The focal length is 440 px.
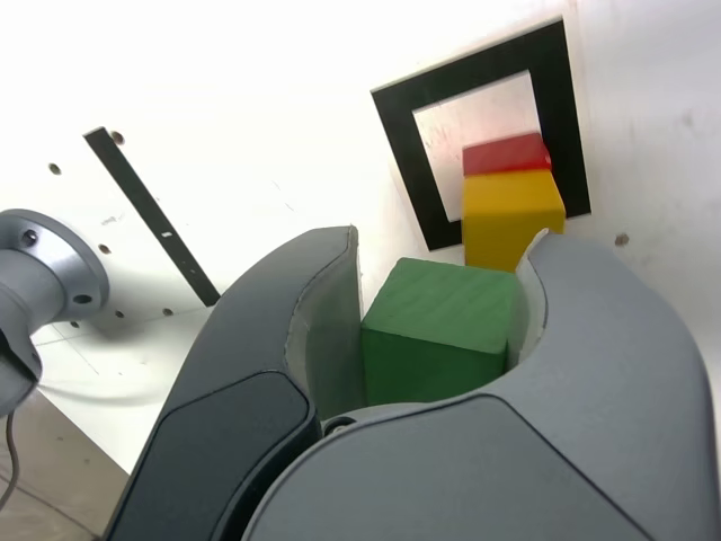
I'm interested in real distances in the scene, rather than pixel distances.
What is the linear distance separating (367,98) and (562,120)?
0.103 metres

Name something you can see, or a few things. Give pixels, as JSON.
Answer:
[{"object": "green cube", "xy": [436, 328]}]

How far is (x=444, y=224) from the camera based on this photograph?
0.276 m

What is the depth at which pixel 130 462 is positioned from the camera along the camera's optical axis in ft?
1.781

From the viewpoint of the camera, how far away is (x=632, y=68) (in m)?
0.209

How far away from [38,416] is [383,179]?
2507mm

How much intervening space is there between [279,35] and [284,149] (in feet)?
0.204

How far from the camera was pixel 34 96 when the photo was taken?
279 millimetres

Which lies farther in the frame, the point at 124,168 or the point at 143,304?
the point at 143,304

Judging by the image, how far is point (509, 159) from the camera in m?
0.214

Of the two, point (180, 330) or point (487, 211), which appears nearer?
point (487, 211)

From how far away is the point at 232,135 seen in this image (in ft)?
0.881

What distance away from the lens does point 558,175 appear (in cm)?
24.5

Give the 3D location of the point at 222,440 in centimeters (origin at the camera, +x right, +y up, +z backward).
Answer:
(-2.0, -2.5, -6.5)

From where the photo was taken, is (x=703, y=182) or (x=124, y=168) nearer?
(x=703, y=182)

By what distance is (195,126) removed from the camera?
27.0 cm

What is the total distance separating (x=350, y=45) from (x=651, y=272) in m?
0.221

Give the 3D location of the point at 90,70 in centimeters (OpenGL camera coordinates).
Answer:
(-16.0, 12.0, -26.2)
